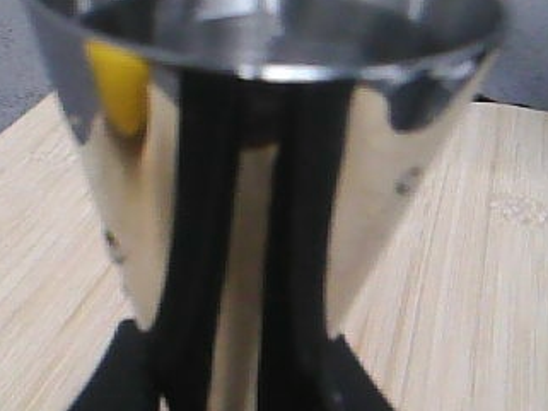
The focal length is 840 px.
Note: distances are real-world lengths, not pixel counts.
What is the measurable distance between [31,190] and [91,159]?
0.212 meters

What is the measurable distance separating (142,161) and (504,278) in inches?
8.23

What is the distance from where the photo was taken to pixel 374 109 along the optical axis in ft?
0.216

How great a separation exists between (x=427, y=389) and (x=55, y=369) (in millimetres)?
94

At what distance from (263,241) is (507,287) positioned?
0.199 meters

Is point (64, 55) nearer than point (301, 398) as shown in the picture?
Yes

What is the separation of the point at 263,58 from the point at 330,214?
0.117ft

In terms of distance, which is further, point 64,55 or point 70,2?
point 70,2

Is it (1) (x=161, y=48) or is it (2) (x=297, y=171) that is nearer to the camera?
(2) (x=297, y=171)

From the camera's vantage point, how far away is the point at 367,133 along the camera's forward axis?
68 millimetres

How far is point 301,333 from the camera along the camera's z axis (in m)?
0.086

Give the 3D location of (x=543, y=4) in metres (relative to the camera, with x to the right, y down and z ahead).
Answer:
(0.171, -0.129, 0.540)

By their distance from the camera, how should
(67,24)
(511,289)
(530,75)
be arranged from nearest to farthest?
(67,24), (511,289), (530,75)

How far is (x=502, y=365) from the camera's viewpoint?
0.754ft

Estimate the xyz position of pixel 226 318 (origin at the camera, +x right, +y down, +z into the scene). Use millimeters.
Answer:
(-5, 11, 82)

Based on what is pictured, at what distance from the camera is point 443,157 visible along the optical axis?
12.62 inches

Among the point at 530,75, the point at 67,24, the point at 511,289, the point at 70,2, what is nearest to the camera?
the point at 67,24

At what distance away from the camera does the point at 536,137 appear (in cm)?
34.0

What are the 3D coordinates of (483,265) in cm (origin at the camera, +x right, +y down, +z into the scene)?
(6.5, 1.8, 26.6)

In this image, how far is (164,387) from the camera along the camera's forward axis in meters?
0.094

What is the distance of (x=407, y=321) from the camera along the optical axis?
241mm

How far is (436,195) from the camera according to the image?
297 millimetres
